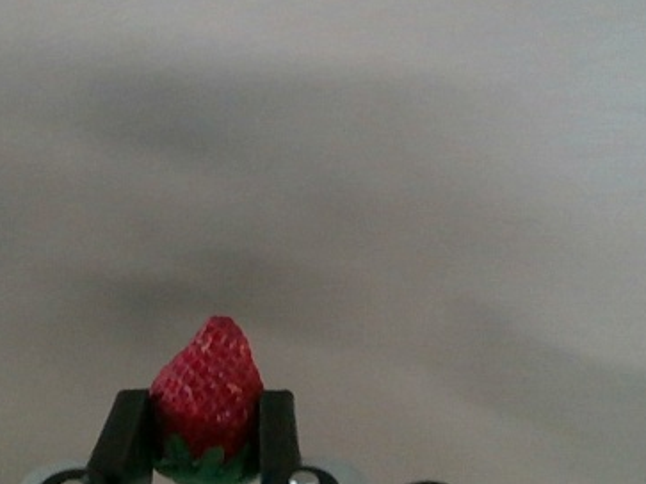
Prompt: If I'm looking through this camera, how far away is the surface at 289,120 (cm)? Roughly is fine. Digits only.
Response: 26

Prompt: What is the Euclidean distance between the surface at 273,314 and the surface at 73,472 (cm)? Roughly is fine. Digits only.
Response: 16

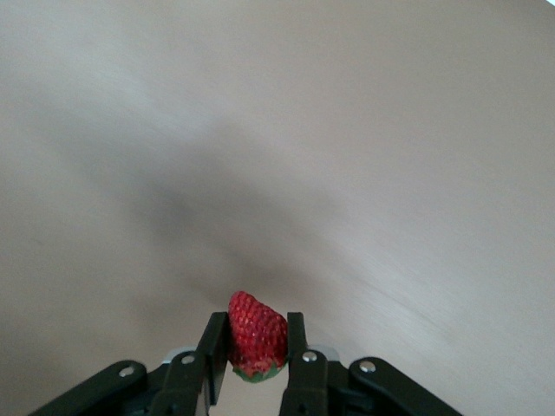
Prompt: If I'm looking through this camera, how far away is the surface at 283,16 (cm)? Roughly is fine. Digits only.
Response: 23

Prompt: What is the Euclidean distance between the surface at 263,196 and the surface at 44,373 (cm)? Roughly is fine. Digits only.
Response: 19

